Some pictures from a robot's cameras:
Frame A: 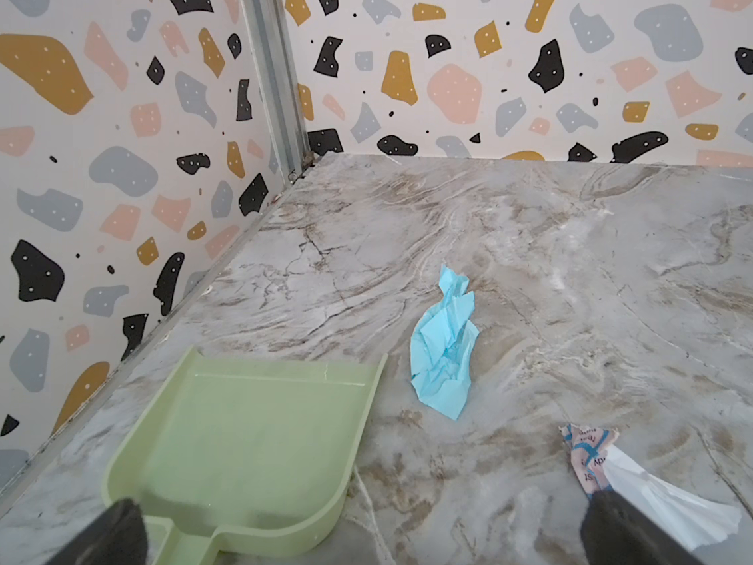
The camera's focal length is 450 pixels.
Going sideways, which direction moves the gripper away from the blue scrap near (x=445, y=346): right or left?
left
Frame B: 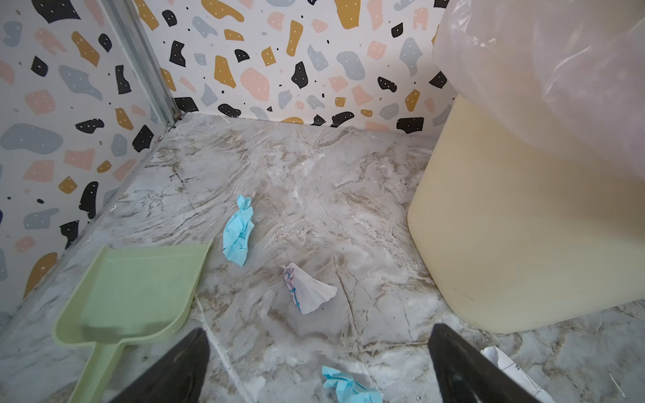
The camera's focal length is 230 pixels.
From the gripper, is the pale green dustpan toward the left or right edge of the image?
left
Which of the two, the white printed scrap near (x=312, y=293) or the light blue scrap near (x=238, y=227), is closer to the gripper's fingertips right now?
white printed scrap
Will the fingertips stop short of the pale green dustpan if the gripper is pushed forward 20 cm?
no
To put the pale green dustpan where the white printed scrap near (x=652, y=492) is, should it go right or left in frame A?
right
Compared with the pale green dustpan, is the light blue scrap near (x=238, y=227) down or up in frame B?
up
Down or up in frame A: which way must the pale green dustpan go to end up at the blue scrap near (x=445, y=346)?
up
